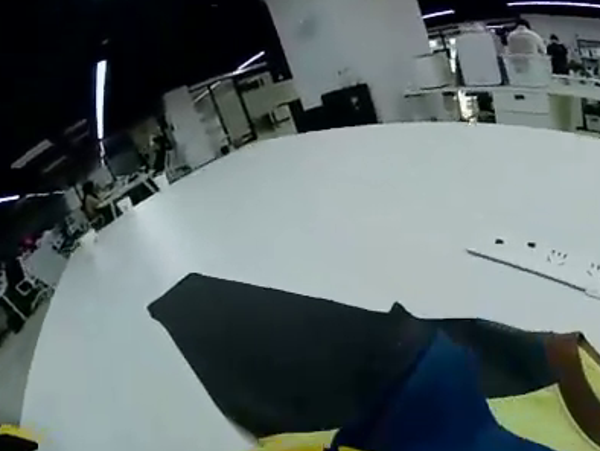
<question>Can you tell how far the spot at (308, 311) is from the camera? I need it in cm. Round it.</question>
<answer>27 cm.</answer>
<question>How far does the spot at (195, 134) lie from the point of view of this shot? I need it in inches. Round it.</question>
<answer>Approximately 210 in.</answer>
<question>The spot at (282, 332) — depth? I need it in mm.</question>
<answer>259 mm.</answer>
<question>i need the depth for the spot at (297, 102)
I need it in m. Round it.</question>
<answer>It's roughly 3.20 m from the lens.</answer>
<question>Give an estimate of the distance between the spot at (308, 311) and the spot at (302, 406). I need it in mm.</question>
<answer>Somewhere around 99 mm.</answer>
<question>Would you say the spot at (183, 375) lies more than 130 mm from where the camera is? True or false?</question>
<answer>True</answer>
